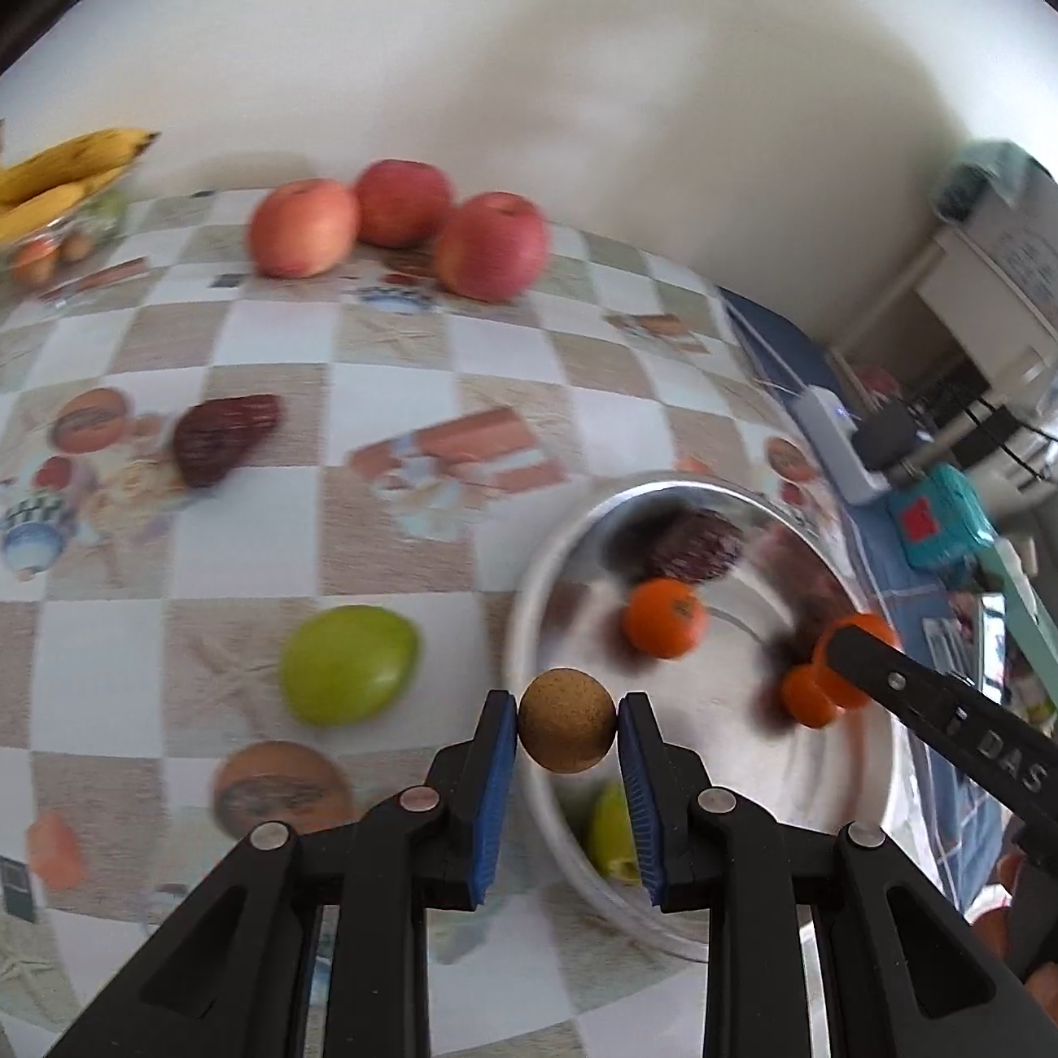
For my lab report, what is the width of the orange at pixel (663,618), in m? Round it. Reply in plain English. For the orange at pixel (663,618), the width is 0.04 m.
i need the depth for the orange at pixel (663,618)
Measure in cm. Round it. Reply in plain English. The camera is separated from the orange at pixel (663,618) by 21 cm.
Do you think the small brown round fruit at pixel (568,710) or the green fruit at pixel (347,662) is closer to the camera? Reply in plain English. Checking the small brown round fruit at pixel (568,710) against the green fruit at pixel (347,662), the one with less depth is the small brown round fruit.
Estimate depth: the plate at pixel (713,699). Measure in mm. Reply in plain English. In camera coordinates, the plate at pixel (713,699) has a depth of 236 mm.
